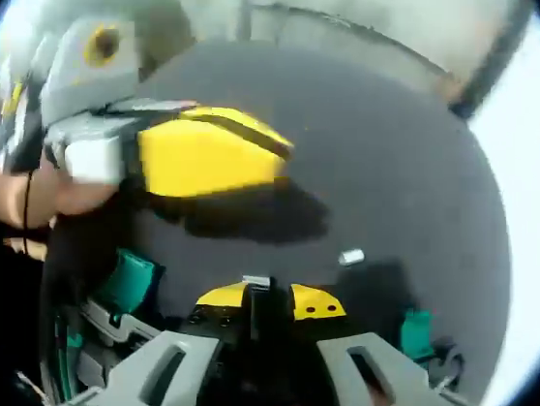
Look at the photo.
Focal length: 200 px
Depth-wise, pixel <136, 338> or pixel <186, 211>: which comes first? Use a full sentence.
Answer: Looking at pixel <136, 338> and pixel <186, 211>, what sits nearer the lens is pixel <136, 338>.
How far is pixel <290, 64> from me, looking through this camera? A rough figure will do. Use a full sentence.
Answer: The camera sees pixel <290, 64> at a depth of 11 inches.
Range to pixel <195, 74>? A rough figure will do. Use a full sentence.
Answer: Pixel <195, 74> lies at roughly 10 inches from the camera.
From where this photo was taken, how far away is pixel <276, 185>? A rough figure will do. Use a full sentence.
Answer: Pixel <276, 185> sits 7 inches from the camera.
What's the camera's distance to pixel <437, 194>? A rough figure will do. Use a full sentence.
Answer: Along the camera's viewing axis, pixel <437, 194> is 7 inches out.
Report the depth value at pixel <251, 280>. A rough figure will do. Use a full sentence.
Answer: Pixel <251, 280> sits 5 inches from the camera.
